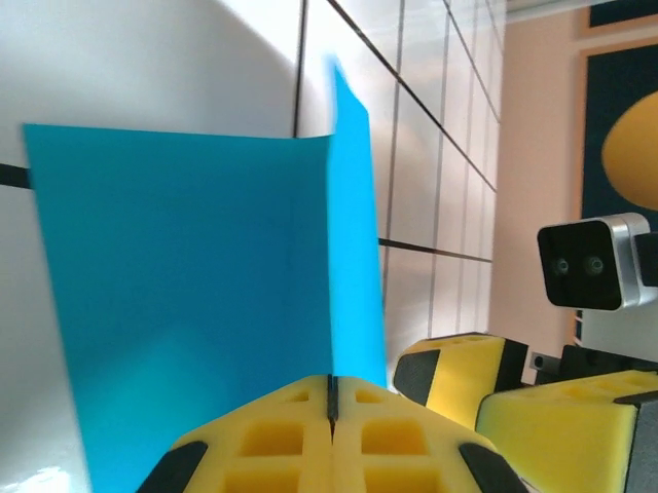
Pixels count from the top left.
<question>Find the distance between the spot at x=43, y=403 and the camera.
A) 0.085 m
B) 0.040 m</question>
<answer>A)</answer>
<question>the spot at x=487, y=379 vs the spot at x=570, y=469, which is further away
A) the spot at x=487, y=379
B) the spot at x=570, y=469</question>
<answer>A)</answer>
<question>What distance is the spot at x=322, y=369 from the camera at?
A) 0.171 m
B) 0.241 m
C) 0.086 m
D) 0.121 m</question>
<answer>A)</answer>
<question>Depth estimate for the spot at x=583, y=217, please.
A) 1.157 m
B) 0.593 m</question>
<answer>B)</answer>
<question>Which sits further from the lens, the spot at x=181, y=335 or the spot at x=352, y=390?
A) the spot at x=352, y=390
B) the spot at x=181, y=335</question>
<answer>B)</answer>
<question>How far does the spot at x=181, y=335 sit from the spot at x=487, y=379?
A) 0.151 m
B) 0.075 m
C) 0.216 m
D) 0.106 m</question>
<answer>A)</answer>
